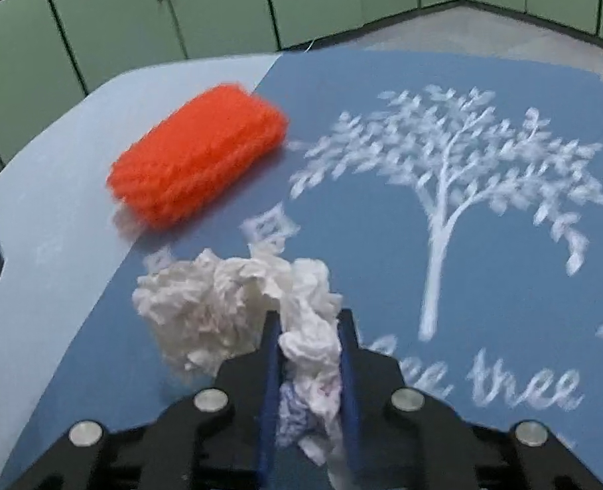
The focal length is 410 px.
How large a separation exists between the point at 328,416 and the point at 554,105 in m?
0.29

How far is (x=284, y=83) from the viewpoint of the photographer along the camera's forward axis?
1.135 feet

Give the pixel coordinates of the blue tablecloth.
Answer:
(594,465)

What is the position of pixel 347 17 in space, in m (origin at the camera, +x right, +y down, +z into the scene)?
(0.221, -1.109, 1.754)

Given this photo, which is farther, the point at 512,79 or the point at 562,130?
the point at 512,79

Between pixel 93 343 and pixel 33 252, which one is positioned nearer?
pixel 93 343

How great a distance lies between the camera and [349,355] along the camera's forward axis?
0.300ft

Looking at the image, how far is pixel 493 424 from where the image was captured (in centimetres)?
12.5

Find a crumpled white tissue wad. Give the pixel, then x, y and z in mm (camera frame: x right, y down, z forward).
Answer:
(234, 315), at (-19, 20, 111)

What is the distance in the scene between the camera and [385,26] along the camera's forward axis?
191.0 centimetres

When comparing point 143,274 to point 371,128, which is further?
point 371,128

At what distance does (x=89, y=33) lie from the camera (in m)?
1.21

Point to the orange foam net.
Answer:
[201, 156]

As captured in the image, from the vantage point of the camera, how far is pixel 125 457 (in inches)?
2.55

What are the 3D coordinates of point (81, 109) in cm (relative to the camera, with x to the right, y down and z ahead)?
(-26.5, -15.9, 41.6)

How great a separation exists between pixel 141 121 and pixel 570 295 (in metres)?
0.37

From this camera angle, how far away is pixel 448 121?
0.26 meters

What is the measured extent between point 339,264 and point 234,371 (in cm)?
11.2

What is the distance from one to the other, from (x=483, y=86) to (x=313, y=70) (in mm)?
157

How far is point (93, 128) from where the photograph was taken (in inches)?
14.49
